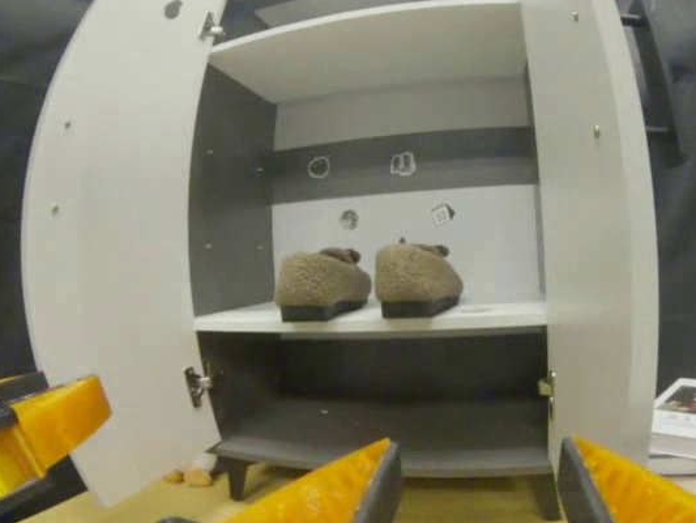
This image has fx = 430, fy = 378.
<question>Do you think point <478, 390> or point <282, 32> is closer to the camera? Use a full sentence.</question>
<answer>Comparing point <478, 390> and point <282, 32>, the smaller distance from the camera belongs to point <282, 32>.</answer>
<question>At what distance from the camera does point <637, 208> appear? Use a full sentence.</question>
<answer>As far as I can tell, point <637, 208> is 15.4cm from the camera.</answer>
<question>For this image, is the camera closer to point <419, 302> or not, when compared with point <691, 400>? (yes/no)</question>
<answer>yes</answer>
<question>What's the depth of point <434, 54> in this frame? Use a full sentence.</question>
<answer>Seen from the camera, point <434, 54> lies at a depth of 58.1cm.</answer>
<question>What's the depth to point <387, 391>? Use a full sentence.</question>
<answer>Point <387, 391> sits 69.1cm from the camera.</answer>
<question>Measure point <478, 390> to point <637, 208>, straight line. Use a full sentence.</question>
<answer>The vector from point <478, 390> to point <637, 208> has a length of 56.0cm.</answer>
